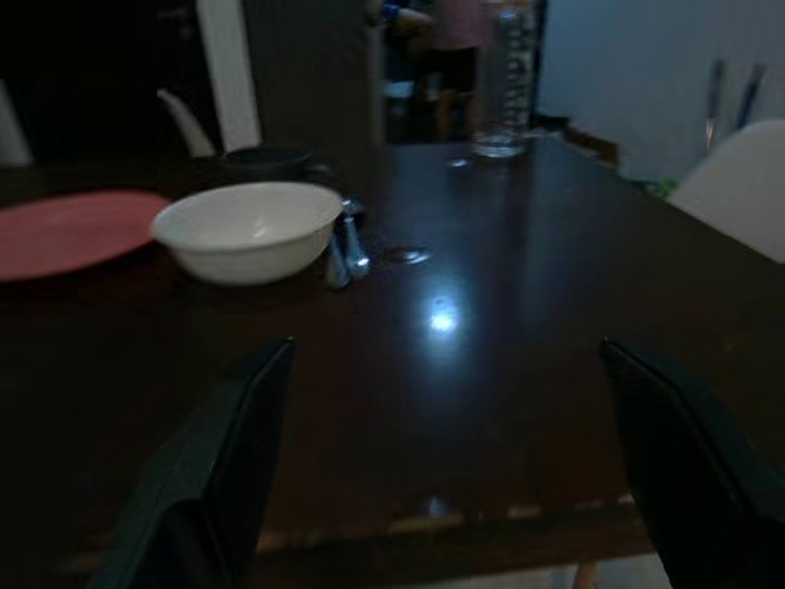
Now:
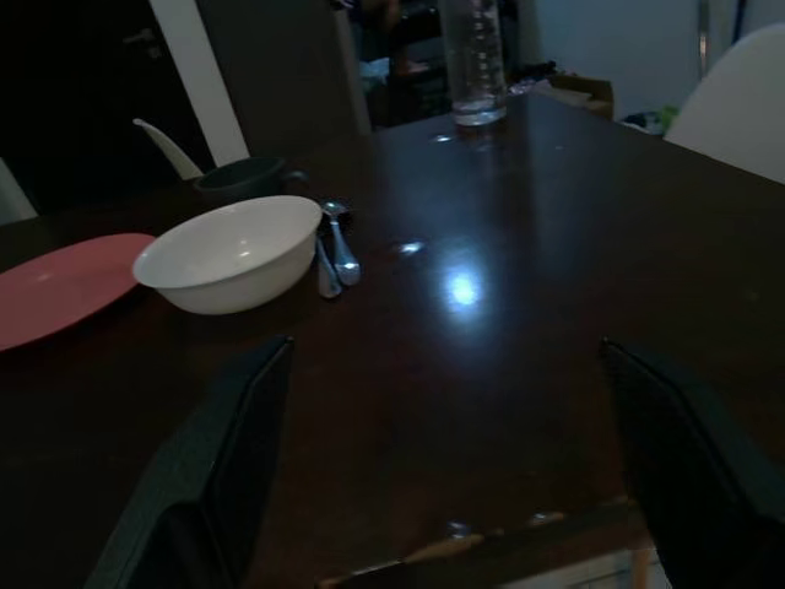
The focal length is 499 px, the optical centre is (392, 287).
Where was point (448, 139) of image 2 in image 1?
[463, 164]
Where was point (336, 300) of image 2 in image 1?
[342, 290]
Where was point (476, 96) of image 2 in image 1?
[497, 130]
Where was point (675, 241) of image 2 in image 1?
[666, 291]
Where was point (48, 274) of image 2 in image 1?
[56, 218]
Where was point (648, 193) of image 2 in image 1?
[646, 245]
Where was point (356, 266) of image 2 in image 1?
[366, 263]
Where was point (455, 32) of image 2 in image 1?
[489, 67]
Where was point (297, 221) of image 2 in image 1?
[318, 210]
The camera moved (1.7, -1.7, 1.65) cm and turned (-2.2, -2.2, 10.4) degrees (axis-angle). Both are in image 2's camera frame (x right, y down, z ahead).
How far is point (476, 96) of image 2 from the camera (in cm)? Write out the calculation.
Same point in image 1: (497, 130)
Lens distortion: small
Corrected for the turn = (497, 130) rotated by (2.2, 2.2, -10.4) degrees = (486, 89)
Shift in x = 486 − 476 = 10 px
Pixels from centre = 486 − 392 = 94 px
Depth = (focal length × move right − pixels from centre × move ahead) ÷ shift = (499 × 1.7 − 94 × 1.65) ÷ 10 = (848.3 − 155.1) ÷ 10 = 693.2 ÷ 10 = 69.3 cm
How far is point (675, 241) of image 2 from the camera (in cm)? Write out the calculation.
Same point in image 1: (666, 291)
Lens distortion: small
Corrected for the turn = (666, 291) rotated by (2.2, 2.2, -10.4) degrees = (686, 219)
Shift in y = 219 − 241 = -22 px
Pixels from centre = 219 − 287 = -68 px
Depth = (focal length × move down − pixels from centre × move ahead) ÷ shift = (499 × (-1.7) − (-68) × 1.65) ÷ (-22) = (-848.3 − (-112.2)) ÷ (-22) = -736.1 ÷ (-22) = 33.5 cm
